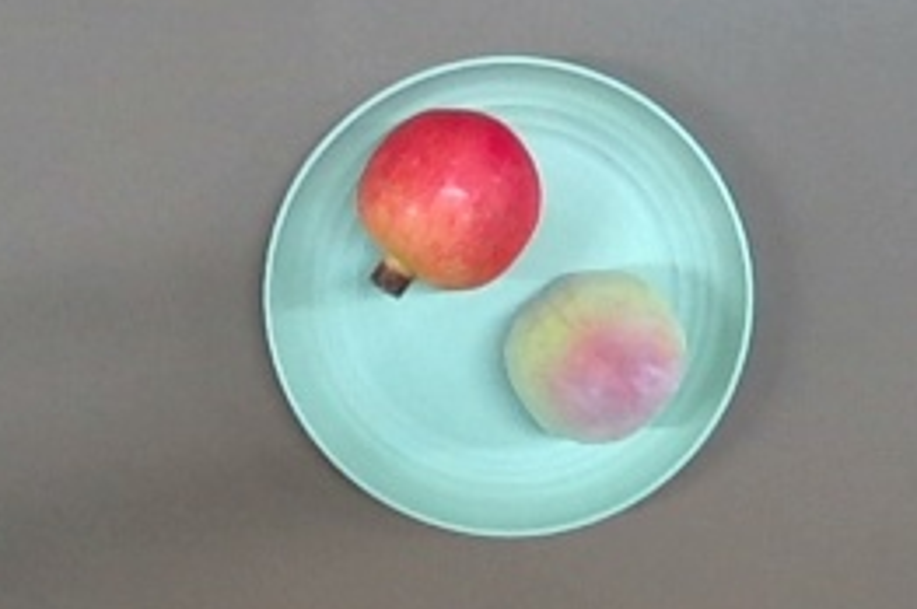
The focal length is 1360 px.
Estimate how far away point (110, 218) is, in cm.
65.1
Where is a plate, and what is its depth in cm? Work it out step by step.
Position in the image: (397, 383)
Edge pixels: (338, 126), (680, 468)
Size in the image = sqrt((680 - 338)^2 + (468 - 126)^2) = 484 px
True size: about 22.5 cm
Depth = focal length * true size / size in the image = 1360 * 22.5 / 484 = 63.2 cm
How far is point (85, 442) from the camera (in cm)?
68.2
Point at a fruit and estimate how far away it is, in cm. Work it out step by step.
Position in the image: (600, 348)
Edge pixels: (532, 417), (656, 293)
Size in the image = sqrt((656 - 532)^2 + (417 - 293)^2) = 175 px
True size: about 7.7 cm
Depth = focal length * true size / size in the image = 1360 * 7.7 / 175 = 59.8 cm
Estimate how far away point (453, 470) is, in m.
0.661
